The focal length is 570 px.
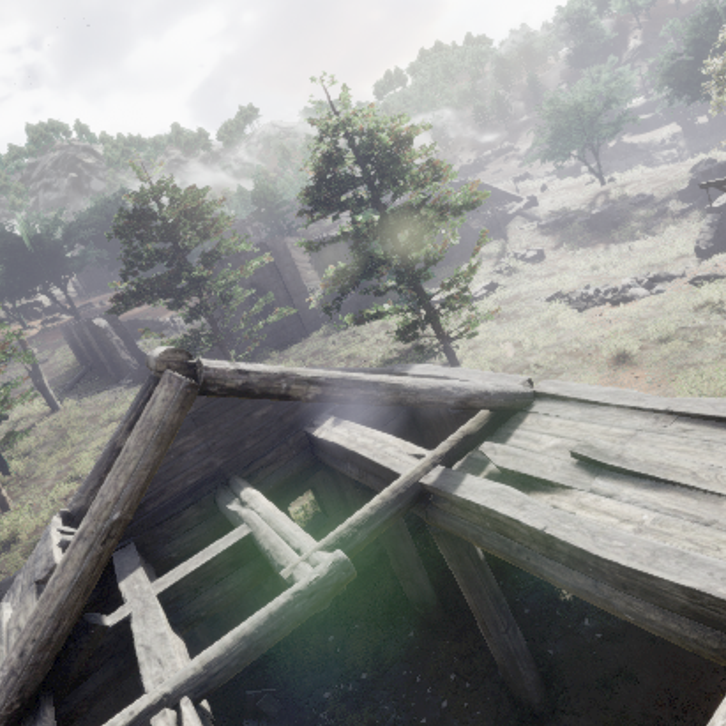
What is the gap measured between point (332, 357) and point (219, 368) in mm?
22425

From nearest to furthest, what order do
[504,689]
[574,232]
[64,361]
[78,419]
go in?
[504,689] → [78,419] → [574,232] → [64,361]

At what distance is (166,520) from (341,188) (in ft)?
34.5

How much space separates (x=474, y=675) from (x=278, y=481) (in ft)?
16.5

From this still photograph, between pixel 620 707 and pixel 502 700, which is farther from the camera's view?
pixel 502 700

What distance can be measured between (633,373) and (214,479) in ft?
43.4

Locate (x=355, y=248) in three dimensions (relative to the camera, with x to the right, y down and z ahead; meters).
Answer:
(-0.20, -3.47, 16.69)

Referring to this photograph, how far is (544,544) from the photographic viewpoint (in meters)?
6.19

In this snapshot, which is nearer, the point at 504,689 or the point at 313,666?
the point at 504,689

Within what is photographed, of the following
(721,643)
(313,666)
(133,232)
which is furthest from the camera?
(133,232)

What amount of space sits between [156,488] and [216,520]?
4.22 ft

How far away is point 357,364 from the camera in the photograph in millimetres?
27306

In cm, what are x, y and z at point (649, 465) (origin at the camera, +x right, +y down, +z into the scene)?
(318, 112, 630)

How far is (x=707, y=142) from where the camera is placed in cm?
7090

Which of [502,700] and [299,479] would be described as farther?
[299,479]

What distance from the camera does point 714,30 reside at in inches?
1556

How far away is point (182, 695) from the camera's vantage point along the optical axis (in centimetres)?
647

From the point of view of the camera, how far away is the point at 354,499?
13.1 m

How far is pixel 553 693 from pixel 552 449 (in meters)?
4.70

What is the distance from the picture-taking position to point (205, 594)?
28.9 feet

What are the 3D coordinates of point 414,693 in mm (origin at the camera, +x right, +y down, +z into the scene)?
(946, 5906, 10784)

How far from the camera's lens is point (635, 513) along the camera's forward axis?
19.3 feet

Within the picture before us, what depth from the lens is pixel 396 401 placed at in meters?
7.77
